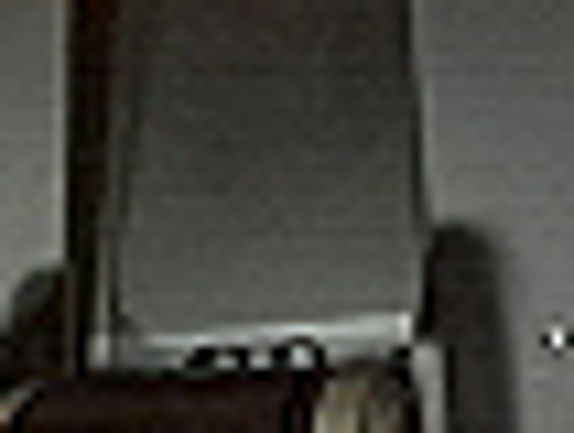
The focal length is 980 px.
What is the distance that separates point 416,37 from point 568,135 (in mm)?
83

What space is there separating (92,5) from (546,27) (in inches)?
10.04

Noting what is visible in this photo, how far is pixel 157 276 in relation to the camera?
510 millimetres

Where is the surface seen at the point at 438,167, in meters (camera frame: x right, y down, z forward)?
(0.067, -0.021, 0.424)

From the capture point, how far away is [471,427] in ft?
1.296

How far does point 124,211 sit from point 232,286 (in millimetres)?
77

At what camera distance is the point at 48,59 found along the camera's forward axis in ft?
1.744

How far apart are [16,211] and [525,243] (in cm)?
26.9

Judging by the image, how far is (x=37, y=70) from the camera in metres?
0.533

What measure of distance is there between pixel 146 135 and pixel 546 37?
0.221 meters

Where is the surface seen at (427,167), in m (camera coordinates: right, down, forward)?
(0.062, -0.022, 0.426)

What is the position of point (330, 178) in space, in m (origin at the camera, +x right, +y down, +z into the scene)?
(0.022, -0.019, 0.476)

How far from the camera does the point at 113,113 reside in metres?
0.538

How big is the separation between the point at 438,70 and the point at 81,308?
0.722 ft

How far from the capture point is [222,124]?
20.10 inches

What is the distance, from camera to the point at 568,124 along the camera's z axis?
0.405 m

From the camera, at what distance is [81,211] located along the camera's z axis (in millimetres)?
519

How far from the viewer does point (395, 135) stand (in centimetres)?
46.3
